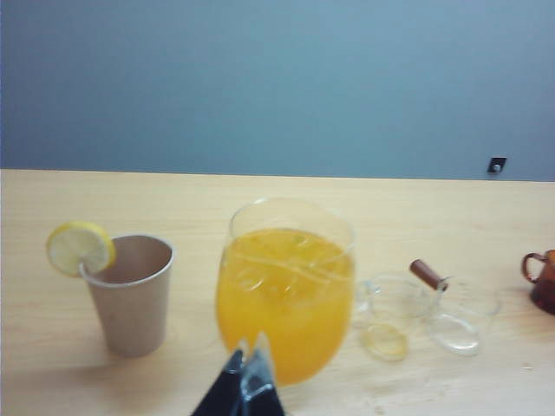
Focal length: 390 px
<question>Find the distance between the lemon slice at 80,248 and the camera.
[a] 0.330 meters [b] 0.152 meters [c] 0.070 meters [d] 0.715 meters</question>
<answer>a</answer>
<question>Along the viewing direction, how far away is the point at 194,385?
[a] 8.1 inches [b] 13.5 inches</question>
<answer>b</answer>
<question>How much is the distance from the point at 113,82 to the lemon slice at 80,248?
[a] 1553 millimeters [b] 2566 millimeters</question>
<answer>a</answer>
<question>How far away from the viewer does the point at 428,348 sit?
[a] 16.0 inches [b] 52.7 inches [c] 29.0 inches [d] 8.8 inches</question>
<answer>a</answer>
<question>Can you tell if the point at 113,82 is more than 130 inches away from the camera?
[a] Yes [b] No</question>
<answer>b</answer>
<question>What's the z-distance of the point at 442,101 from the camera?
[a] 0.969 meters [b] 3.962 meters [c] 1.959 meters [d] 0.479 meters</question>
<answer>c</answer>
